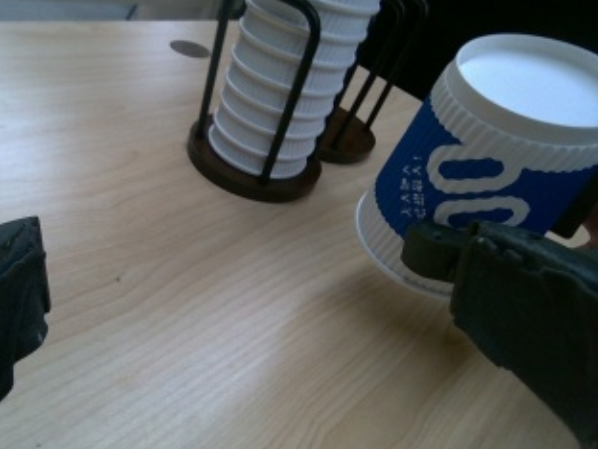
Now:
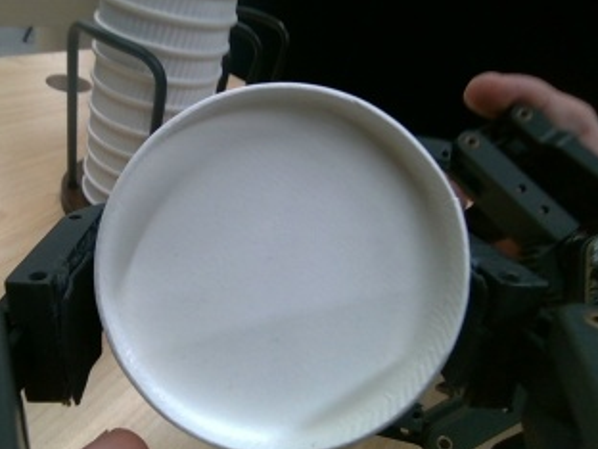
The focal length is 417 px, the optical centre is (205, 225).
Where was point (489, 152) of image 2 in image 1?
out of view
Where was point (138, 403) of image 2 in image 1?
[259, 330]
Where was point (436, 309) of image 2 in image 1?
out of view
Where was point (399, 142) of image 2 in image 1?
moved
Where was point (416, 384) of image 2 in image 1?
moved
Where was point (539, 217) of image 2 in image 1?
out of view
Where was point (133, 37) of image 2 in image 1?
out of view
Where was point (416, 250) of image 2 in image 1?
out of view
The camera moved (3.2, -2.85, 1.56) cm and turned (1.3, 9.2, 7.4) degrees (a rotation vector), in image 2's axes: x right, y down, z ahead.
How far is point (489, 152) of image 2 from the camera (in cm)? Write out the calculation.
Match in image 1: out of view, so can't triangulate
Estimated depth ≈ 14.8 cm
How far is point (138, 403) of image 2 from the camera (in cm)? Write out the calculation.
Match in image 1: (259, 330)
Lens distortion: small
With the camera's turn undone = (259, 330) rotated by (-1.3, -9.2, -7.4) degrees = (206, 335)
Disparity in x = 206 - 138 = 68 px
Pixels from centre = 206 - 205 = 1 px
Depth = (focal length × move right - pixels from centre × move ahead) / disparity = (417 × 3.2 - 1 × 1.56) / 68 = (1334.4 - 1.56) / 68 = 1332.84 / 68 = 19.6 cm
